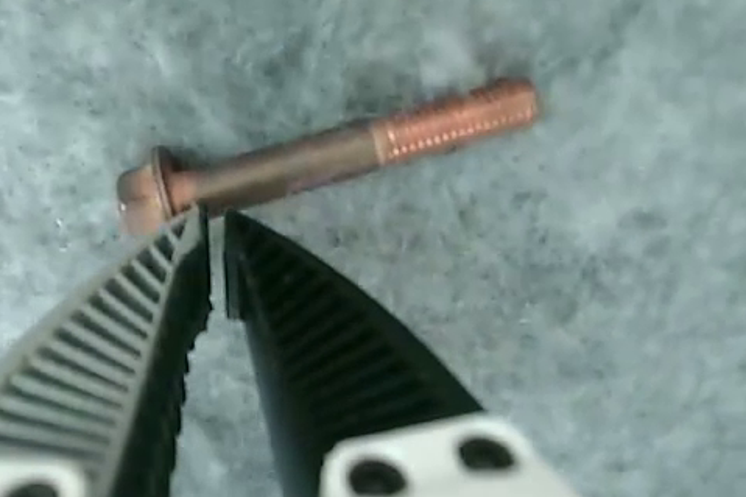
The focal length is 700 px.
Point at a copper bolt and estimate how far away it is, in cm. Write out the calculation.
Location: (330, 153)
Edges: (118, 200), (535, 88)
Apparent size = √((535 - 118)² + (200 - 88)²) = 432 px
Real size ≈ 8.1 cm
Distance from the camera = focal length × real size / apparent size = 700 × 8.1 / 432 = 13.1 cm
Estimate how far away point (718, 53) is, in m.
0.132
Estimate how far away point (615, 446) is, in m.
0.179
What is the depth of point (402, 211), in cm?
14.8
